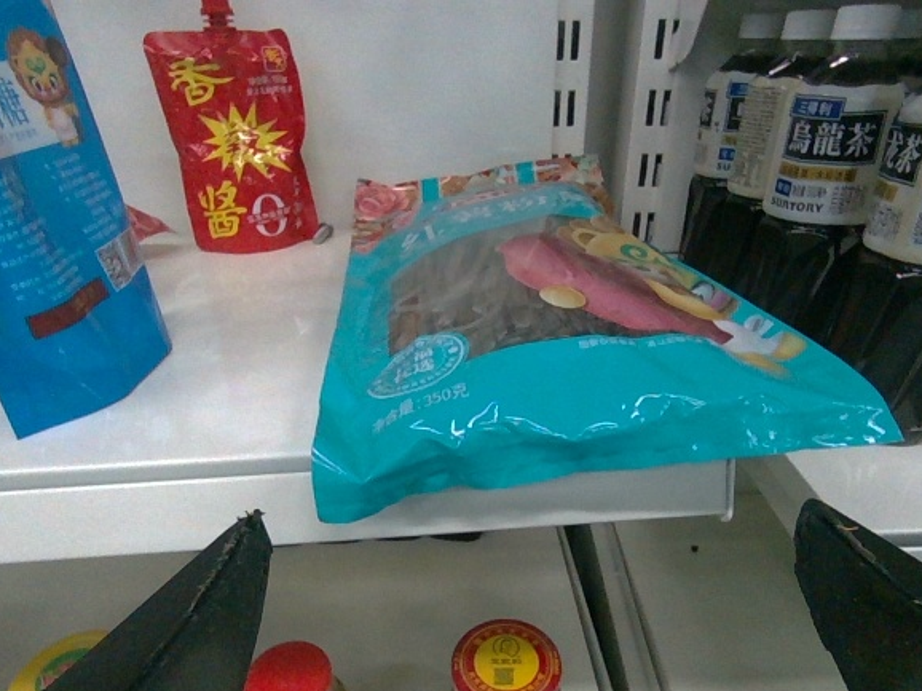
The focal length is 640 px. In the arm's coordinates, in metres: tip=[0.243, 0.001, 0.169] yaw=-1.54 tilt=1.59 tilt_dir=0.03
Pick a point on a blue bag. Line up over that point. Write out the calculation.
Blue bag: at (43, 224)
Going straight down, the gripper lands: below the picture
Offset right in the picture ≈ -0.178 m
Offset up in the picture ≈ 0.184 m
Picture right, in the arm's axes = (cos(yaw), sin(yaw)) = (cos(-1.54), sin(-1.54)) = (0.031, -1.000)
Picture up, in the arm's axes = (-sin(yaw), cos(yaw)) = (1.000, 0.031)
Move = offset right * picture right + offset up * picture up = -0.178 * (0.031, -1.000) + 0.184 * (1.000, 0.031) = (0.178, 0.184) m
Goal = tip + move = (0.243, 0.001) + (0.178, 0.184) = (0.421, 0.185) m
Distance to move = sqrt(0.178^2 + 0.184^2) = 0.256 m
Lined up to begin with (within 0.02 m)? 0.256 >= 0.02, so no
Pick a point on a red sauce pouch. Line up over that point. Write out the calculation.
Red sauce pouch: at (232, 136)
Going straight down, the gripper lands: below the picture
Offset right in the picture ≈ -0.173 m
Offset up in the picture ≈ 0.414 m
Picture right, in the arm's axes = (cos(yaw), sin(yaw)) = (cos(-1.54), sin(-1.54)) = (0.031, -1.000)
Picture up, in the arm's axes = (-sin(yaw), cos(yaw)) = (1.000, 0.031)
Move = offset right * picture right + offset up * picture up = -0.173 * (0.031, -1.000) + 0.414 * (1.000, 0.031) = (0.409, 0.186) m
Goal = tip + move = (0.243, 0.001) + (0.409, 0.186) = (0.652, 0.187) m
Distance to move = sqrt(0.409^2 + 0.186^2) = 0.449 m
Lined up to begin with (within 0.02 m)? 0.449 >= 0.02, so no
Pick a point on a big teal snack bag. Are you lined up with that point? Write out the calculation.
Big teal snack bag: at (568, 351)
Going straight down, the gripper lands: below the picture
Offset right in the picture ≈ 0.029 m
Offset up in the picture ≈ 0.140 m
Picture right, in the arm's axes = (cos(yaw), sin(yaw)) = (cos(-1.54), sin(-1.54)) = (0.031, -1.000)
Picture up, in the arm's axes = (-sin(yaw), cos(yaw)) = (1.000, 0.031)
Move = offset right * picture right + offset up * picture up = 0.029 * (0.031, -1.000) + 0.140 * (1.000, 0.031) = (0.141, -0.025) m
Goal = tip + move = (0.243, 0.001) + (0.141, -0.025) = (0.384, -0.024) m
Distance to move = sqrt(0.141^2 + (-0.025)^2) = 0.143 m
Lined up (within 0.02 m)? 0.143 >= 0.02, so no
